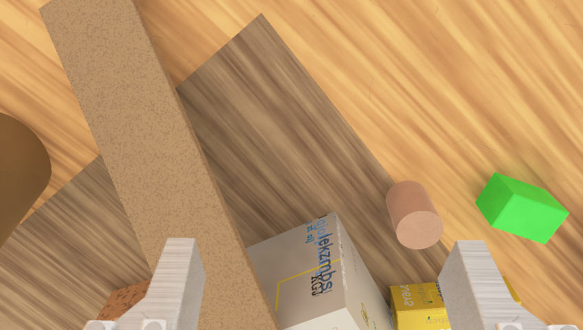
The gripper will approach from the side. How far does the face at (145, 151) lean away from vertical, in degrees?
65
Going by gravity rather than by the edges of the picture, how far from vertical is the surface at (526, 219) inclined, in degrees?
90
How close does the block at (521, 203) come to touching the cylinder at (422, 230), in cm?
3.0
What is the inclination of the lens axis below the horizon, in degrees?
64
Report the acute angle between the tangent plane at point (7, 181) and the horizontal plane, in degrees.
81
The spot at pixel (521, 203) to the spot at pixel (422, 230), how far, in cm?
5.7
